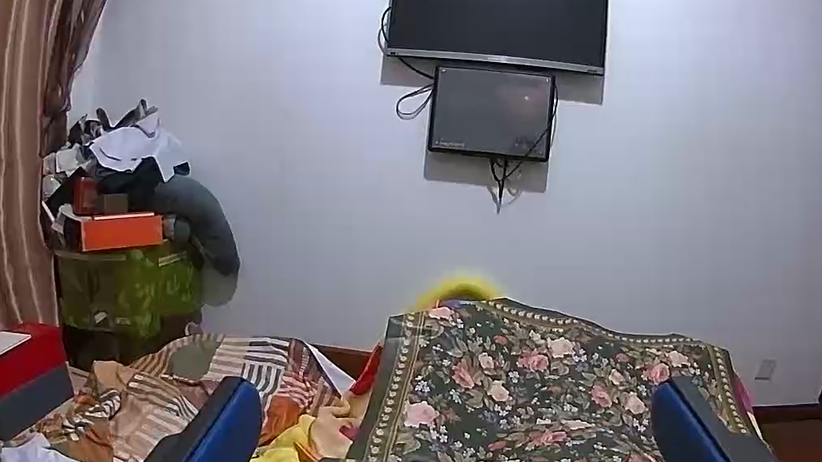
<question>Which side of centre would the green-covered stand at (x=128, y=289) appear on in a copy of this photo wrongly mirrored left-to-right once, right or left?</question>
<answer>right</answer>
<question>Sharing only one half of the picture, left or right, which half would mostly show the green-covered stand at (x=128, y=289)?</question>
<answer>left</answer>
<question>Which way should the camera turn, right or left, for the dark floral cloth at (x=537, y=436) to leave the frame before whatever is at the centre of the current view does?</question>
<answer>left</answer>
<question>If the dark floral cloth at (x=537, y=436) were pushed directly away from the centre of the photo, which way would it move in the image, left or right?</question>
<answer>right</answer>
